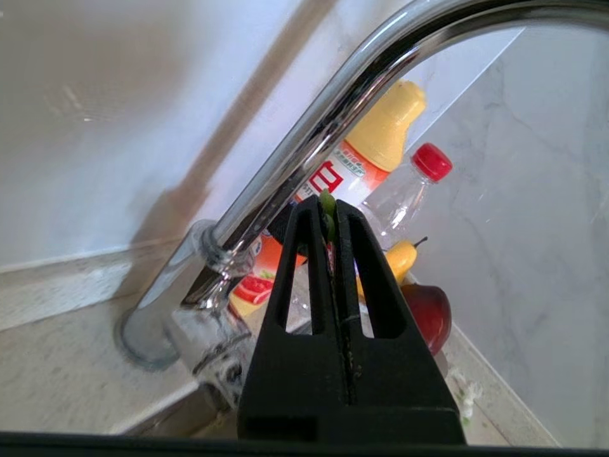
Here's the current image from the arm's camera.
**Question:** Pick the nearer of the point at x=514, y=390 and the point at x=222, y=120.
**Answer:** That would be the point at x=222, y=120.

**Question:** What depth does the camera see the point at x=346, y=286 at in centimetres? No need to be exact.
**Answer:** Roughly 10 cm from the viewpoint.

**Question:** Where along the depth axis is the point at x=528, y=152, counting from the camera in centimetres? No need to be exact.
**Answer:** That's 49 cm.

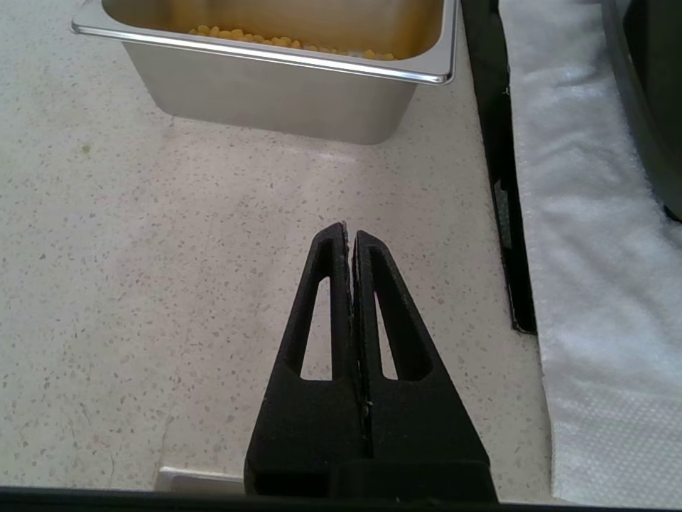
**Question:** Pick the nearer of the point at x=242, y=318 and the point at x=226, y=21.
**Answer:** That would be the point at x=242, y=318.

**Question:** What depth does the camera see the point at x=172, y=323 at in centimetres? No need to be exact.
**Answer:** Roughly 27 cm from the viewpoint.

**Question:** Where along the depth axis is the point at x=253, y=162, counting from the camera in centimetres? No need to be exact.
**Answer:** That's 32 cm.

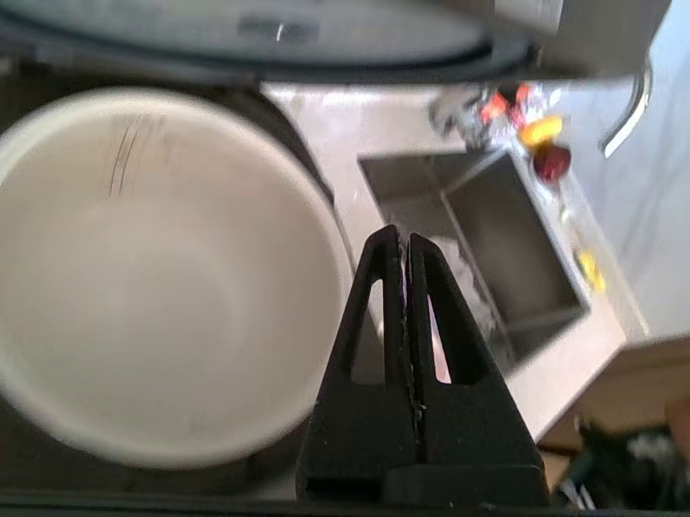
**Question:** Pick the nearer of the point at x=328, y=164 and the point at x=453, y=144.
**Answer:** That would be the point at x=328, y=164.

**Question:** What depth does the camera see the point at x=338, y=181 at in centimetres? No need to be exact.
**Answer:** Roughly 66 cm from the viewpoint.

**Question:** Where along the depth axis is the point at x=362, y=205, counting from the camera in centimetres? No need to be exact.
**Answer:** That's 67 cm.

